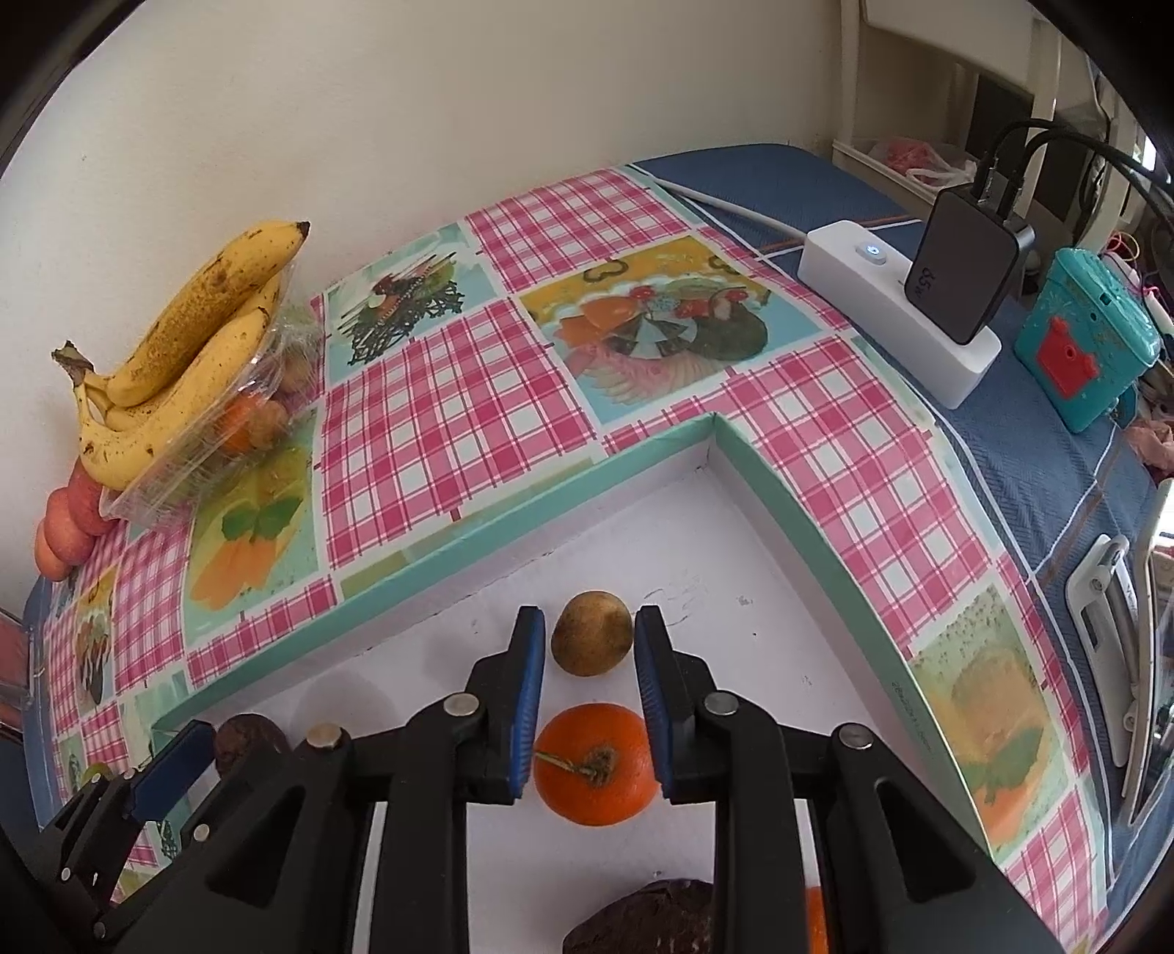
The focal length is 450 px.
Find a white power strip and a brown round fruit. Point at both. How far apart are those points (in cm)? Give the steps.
White power strip: pixel (903, 309), depth: about 15.5 cm
Brown round fruit: pixel (591, 643), depth: about 12.1 cm
Difference across the image: about 19.3 cm
Depth difference = 15.5 - 12.1 = 3.4 cm
Distance = sqrt(difference across the image^2 + depth difference^2) = sqrt(19.3^2 + 3.4^2) = 19.6 cm
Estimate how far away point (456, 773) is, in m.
0.060
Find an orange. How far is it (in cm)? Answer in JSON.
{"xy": [595, 764], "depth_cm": 9.7}
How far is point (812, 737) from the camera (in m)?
0.068
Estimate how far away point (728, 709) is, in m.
0.072
